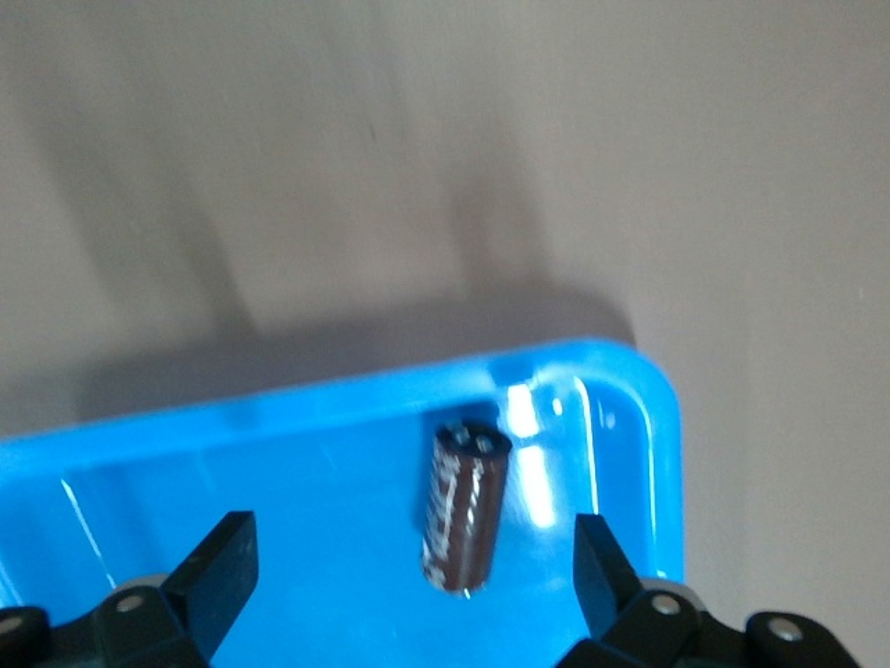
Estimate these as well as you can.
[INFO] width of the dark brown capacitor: 27 millimetres
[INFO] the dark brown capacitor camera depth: 194 millimetres
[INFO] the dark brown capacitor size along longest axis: 66 millimetres
